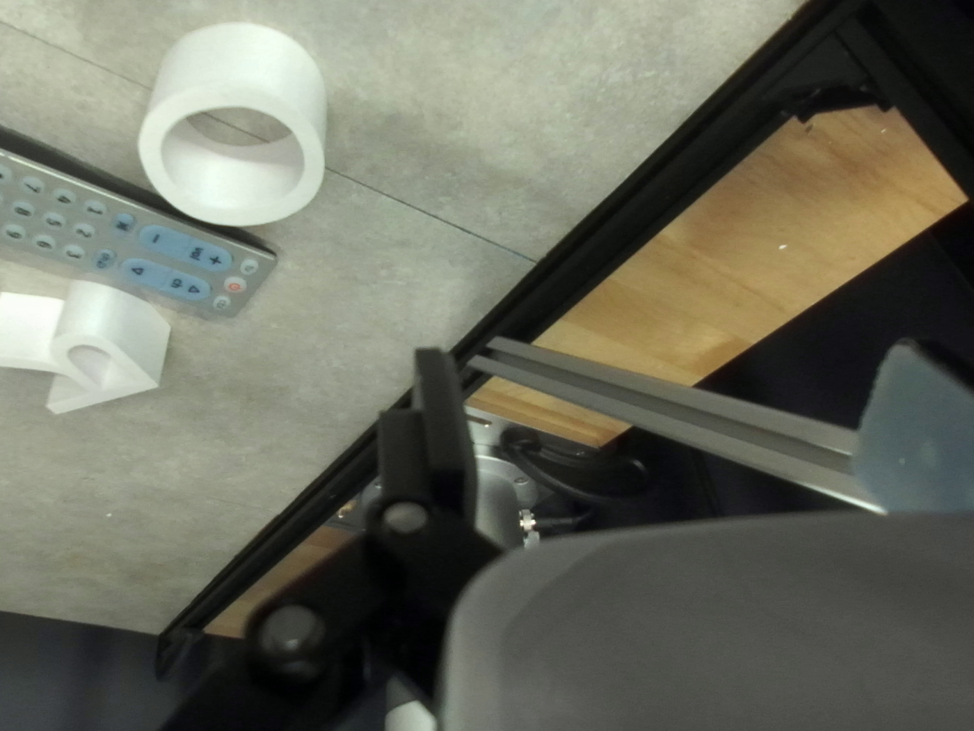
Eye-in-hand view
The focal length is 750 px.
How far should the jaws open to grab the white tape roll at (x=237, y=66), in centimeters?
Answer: 6.1 centimeters
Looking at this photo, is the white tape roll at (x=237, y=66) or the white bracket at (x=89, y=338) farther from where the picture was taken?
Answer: the white bracket
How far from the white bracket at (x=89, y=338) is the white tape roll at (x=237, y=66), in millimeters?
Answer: 154 millimeters
